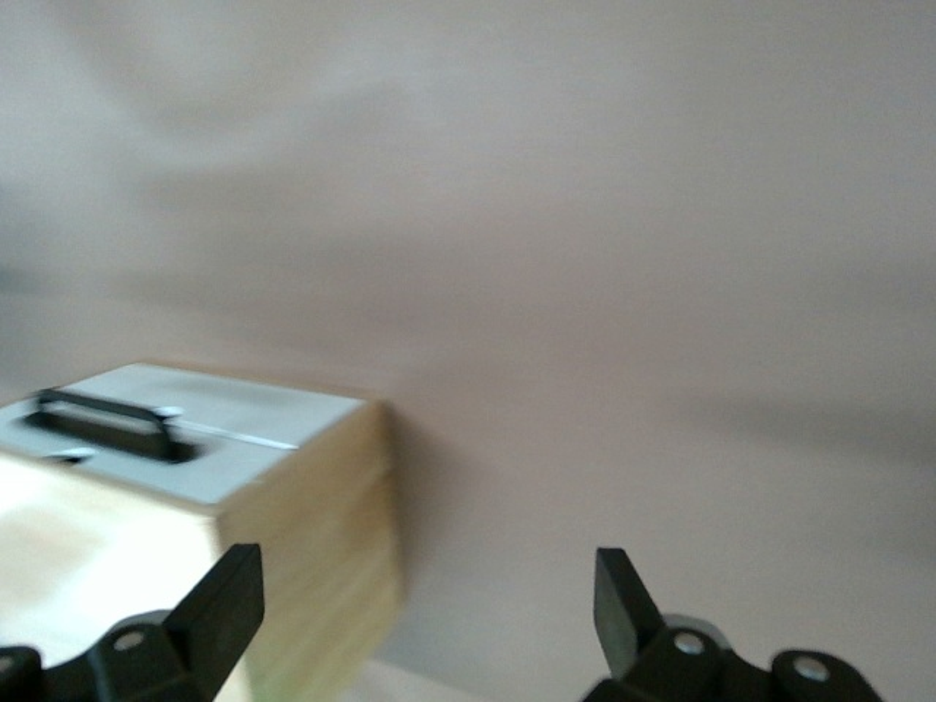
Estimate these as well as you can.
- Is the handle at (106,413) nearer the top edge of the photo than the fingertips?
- yes
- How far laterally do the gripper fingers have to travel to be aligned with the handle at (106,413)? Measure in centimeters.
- 29.2 centimeters left
